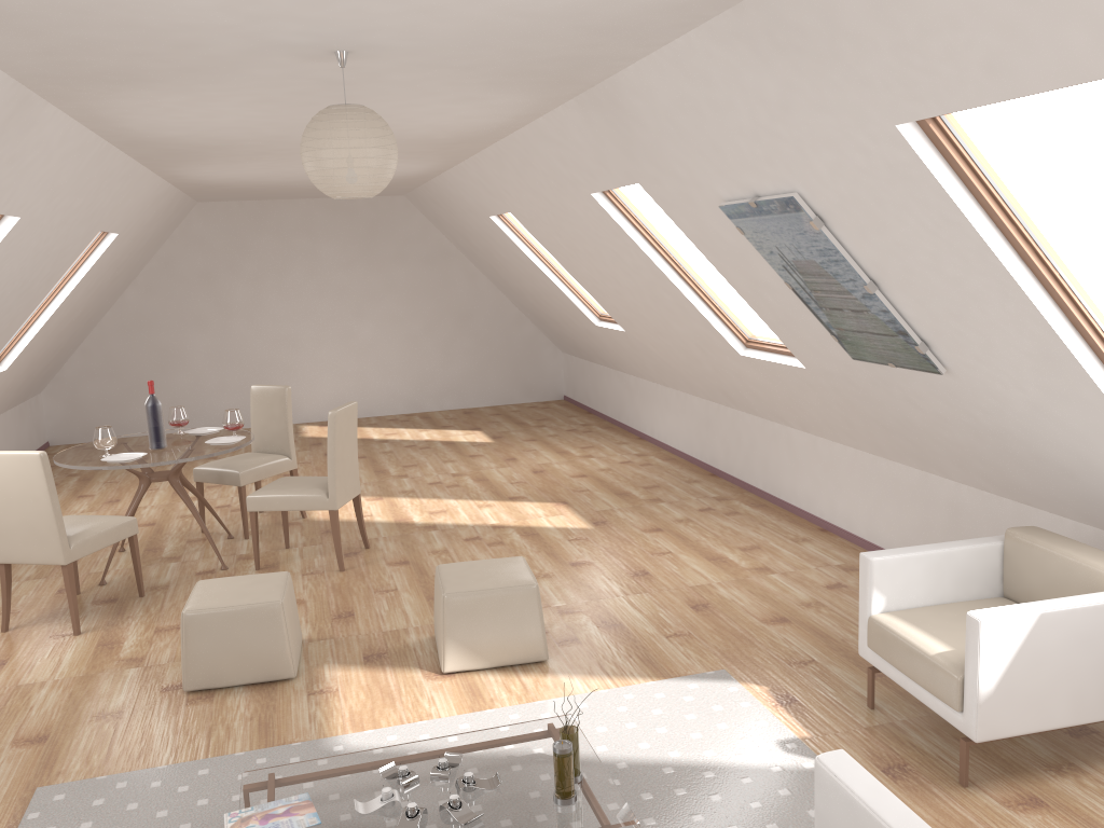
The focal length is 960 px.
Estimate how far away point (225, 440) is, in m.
6.122
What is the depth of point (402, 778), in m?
3.135
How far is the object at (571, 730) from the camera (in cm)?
309.0
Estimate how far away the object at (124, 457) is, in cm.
573.6
